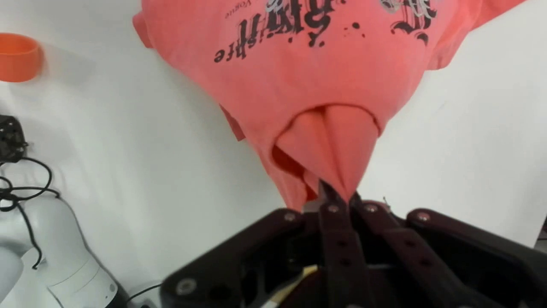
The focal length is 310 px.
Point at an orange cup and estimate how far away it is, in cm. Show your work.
Position in the image: (19, 58)
Edge pixels: (22, 35), (22, 81)
Apparent span = 81 - 35 = 46 px
Real span ≈ 5.8 cm
Depth = focal length × real span / apparent span = 310 × 5.8 / 46 = 39.1 cm
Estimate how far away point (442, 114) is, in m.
0.40
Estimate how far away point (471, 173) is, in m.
0.43
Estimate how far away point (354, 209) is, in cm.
12.7
